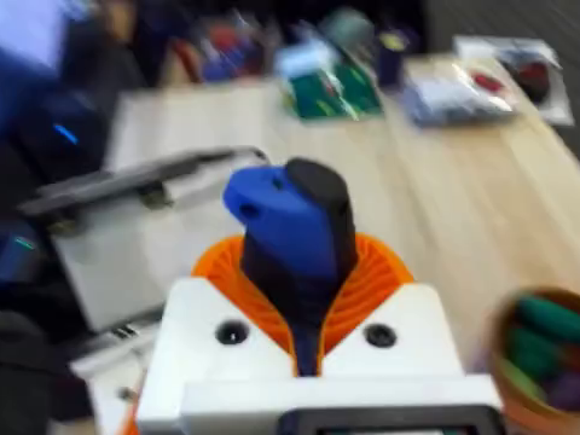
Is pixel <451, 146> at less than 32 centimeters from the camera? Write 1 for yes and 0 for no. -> 0
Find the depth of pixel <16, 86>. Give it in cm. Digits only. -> 94.6
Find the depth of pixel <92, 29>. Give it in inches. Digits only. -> 46.4
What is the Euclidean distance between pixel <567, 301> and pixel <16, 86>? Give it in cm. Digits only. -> 107.0
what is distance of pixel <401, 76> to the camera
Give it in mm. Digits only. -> 811
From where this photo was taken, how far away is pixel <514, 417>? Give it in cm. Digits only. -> 47.6
